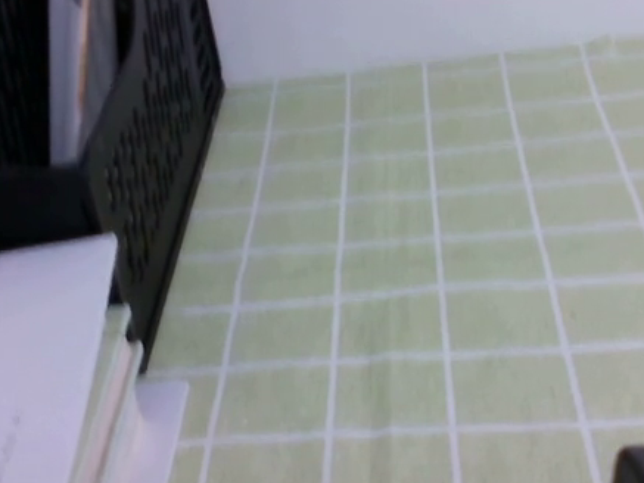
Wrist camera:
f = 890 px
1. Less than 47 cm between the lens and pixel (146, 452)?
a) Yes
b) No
a
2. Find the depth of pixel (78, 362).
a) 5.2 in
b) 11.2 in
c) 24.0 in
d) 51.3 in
b
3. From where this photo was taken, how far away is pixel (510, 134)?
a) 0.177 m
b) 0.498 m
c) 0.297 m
b
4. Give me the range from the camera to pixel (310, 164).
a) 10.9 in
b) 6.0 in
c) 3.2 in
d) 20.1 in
d
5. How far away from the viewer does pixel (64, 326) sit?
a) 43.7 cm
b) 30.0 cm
b
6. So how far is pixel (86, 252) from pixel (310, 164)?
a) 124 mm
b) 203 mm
b
